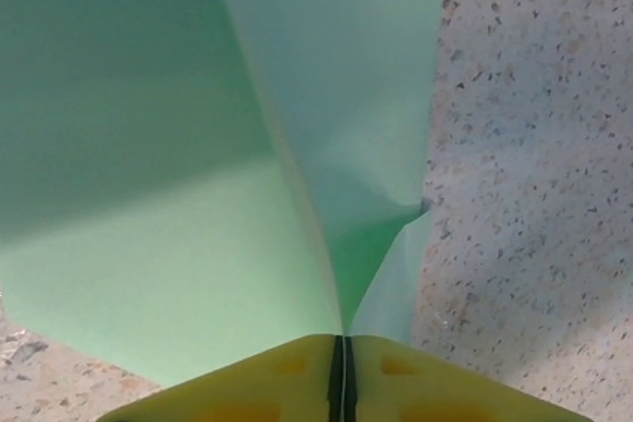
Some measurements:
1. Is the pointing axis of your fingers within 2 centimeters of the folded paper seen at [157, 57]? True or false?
False
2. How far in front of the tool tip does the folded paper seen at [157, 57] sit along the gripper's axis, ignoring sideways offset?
3.1 centimeters
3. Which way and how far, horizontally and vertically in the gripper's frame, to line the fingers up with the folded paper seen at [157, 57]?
Left: 3.3 centimeters and up: 4.0 centimeters
